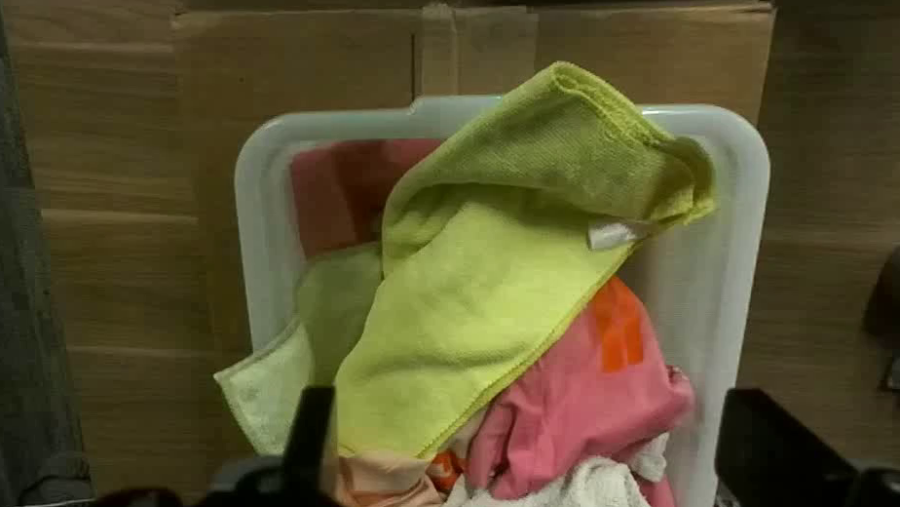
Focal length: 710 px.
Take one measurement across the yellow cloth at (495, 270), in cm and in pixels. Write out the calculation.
Actual span ≈ 12.2 cm
Endpoints: (408, 171), (555, 338)
Span in the image = sqrt((555 - 408)^2 + (338 - 171)^2) = 222 px
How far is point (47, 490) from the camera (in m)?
1.84
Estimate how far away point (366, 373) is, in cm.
41.1
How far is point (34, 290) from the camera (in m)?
1.62
